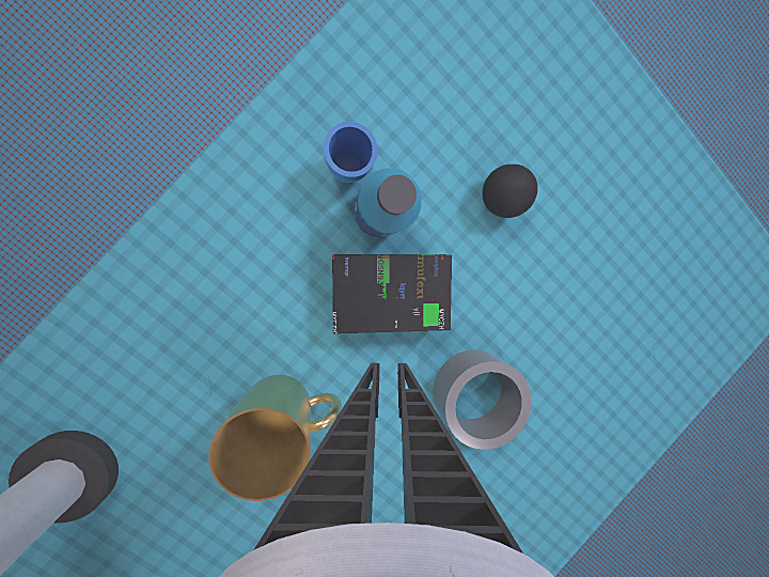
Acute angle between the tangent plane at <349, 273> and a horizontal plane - 0°
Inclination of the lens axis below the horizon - 80°
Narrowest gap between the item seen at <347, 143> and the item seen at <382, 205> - 0.5 centimetres
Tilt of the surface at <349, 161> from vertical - 90°
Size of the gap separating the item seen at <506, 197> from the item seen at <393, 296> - 6.8 centimetres
